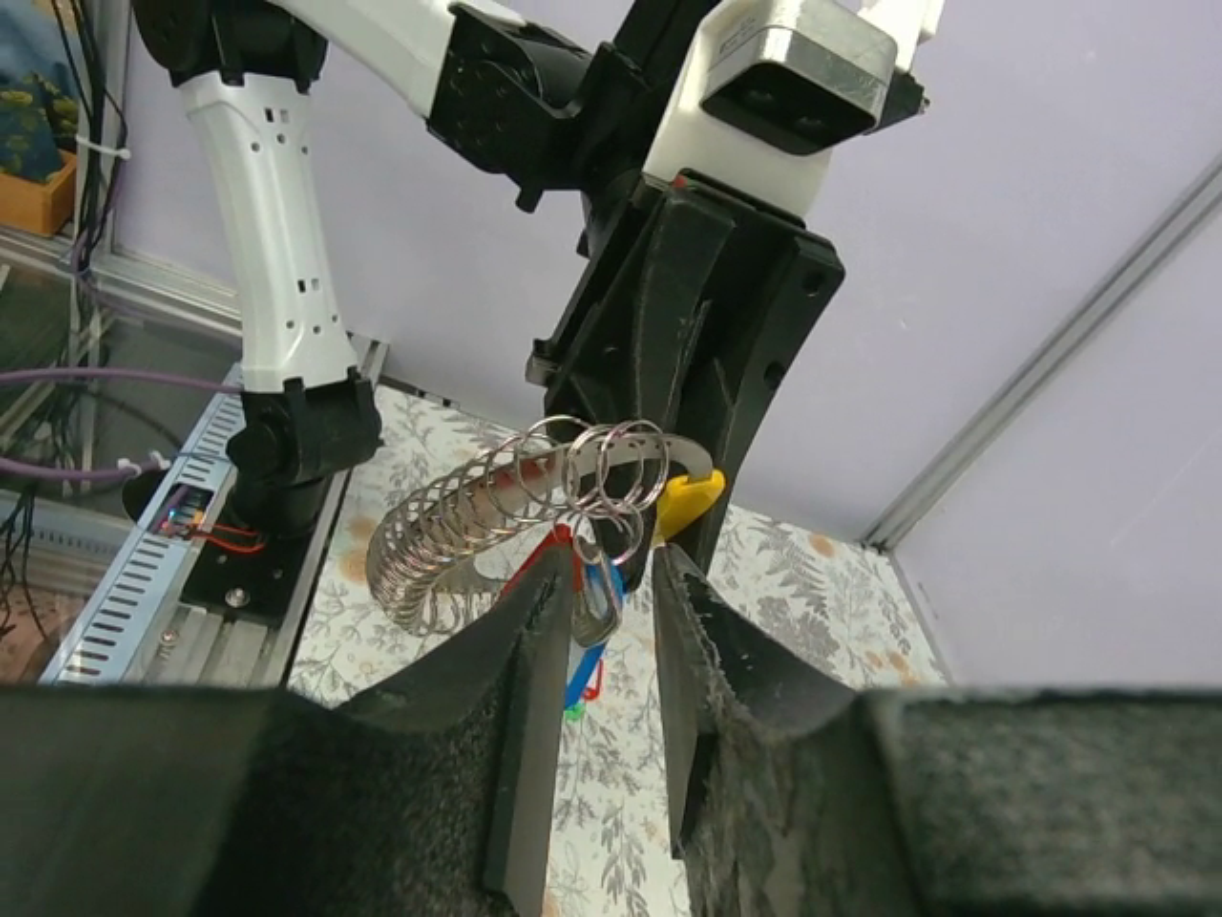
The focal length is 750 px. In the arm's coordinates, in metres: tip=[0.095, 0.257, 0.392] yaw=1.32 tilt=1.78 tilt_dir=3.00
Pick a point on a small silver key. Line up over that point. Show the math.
Small silver key: at (594, 604)
Going straight down, the gripper lands: below the image
Error right in the image ≈ 0.007 m
Error up in the image ≈ 0.014 m
Image right, in the arm's axes = (cos(yaw), sin(yaw)) = (cos(1.32), sin(1.32)) = (0.248, 0.969)
Image up, in the arm's axes = (-sin(yaw), cos(yaw)) = (-0.969, 0.248)
Move = error right * image right + error up * image up = 0.007 * (0.248, 0.969) + 0.014 * (-0.969, 0.248) = (-0.012, 0.010) m
Target = tip + move = (0.095, 0.257) + (-0.012, 0.010) = (0.083, 0.267) m
Distance to move = sqrt((-0.012)^2 + 0.010^2) = 0.016 m
Lined up before moving (within 0.02 m)? 0.016 < 0.02, so yes
